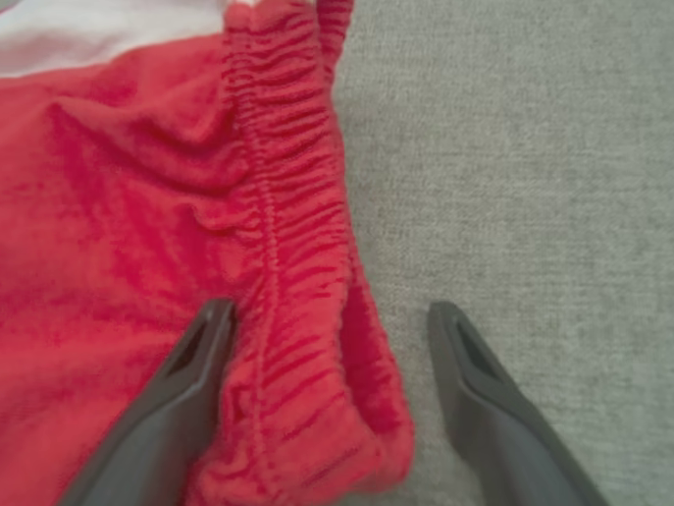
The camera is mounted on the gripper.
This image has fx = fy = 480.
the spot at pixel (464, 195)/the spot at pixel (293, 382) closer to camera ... The spot at pixel (293, 382)
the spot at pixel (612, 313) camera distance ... 9.4 cm
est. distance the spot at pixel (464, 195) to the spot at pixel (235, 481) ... 7.8 cm
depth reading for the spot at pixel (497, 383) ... 8.1 cm
